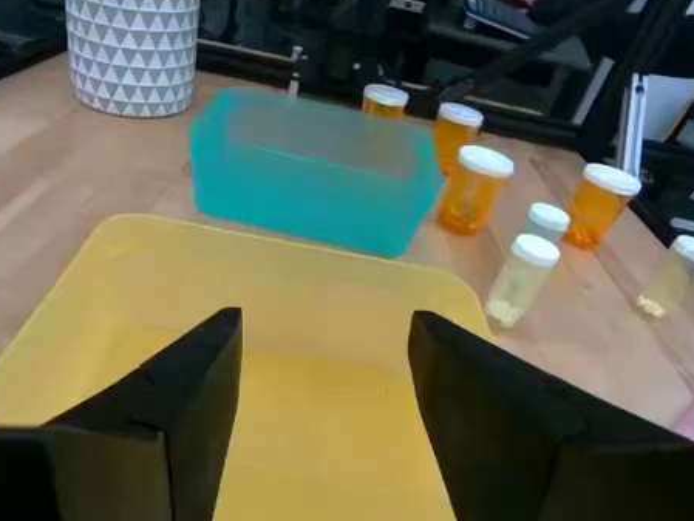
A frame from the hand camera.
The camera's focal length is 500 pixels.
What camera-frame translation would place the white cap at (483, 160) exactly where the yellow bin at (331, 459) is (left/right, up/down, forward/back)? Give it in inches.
Left: 5.6 inches; down: 6.8 inches; back: 6.9 inches.
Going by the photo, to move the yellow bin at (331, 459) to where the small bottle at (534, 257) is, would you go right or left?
Right.
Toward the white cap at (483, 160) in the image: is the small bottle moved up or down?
Up.
